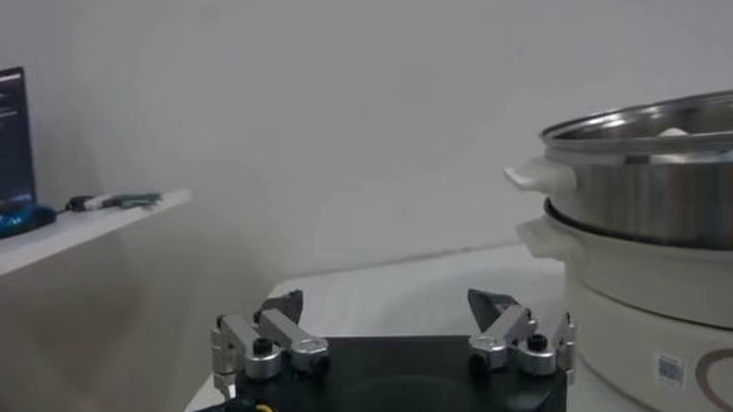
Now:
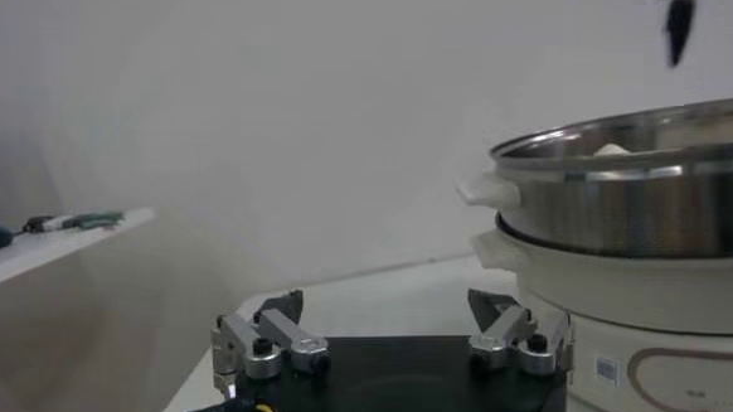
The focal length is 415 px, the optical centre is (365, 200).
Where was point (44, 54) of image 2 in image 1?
[85, 37]
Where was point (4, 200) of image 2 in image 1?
[48, 180]
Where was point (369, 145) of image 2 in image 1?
[405, 129]
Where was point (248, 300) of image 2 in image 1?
[279, 285]
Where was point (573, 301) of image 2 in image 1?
[633, 295]
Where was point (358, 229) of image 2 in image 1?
[391, 215]
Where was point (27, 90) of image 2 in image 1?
[69, 72]
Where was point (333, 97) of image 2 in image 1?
[369, 79]
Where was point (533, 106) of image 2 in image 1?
[580, 89]
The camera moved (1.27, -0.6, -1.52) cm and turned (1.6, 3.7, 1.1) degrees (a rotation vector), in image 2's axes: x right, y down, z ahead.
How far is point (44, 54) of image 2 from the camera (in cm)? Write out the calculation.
In image 1: (85, 37)
Lens distortion: small
Without the rotation = (85, 37) rotated by (-1.6, -3.7, -1.1) degrees = (44, 49)
Disparity in y = 49 − 54 = -5 px, too small to triangulate
Estimated depth ≈ 71.3 cm
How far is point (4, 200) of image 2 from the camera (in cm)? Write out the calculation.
In image 1: (48, 180)
Lens distortion: small
Without the rotation = (48, 180) rotated by (-1.6, -3.7, -1.1) degrees = (3, 198)
Disparity in y = 198 − 200 = -2 px, too small to triangulate
Estimated depth ≈ 76.1 cm
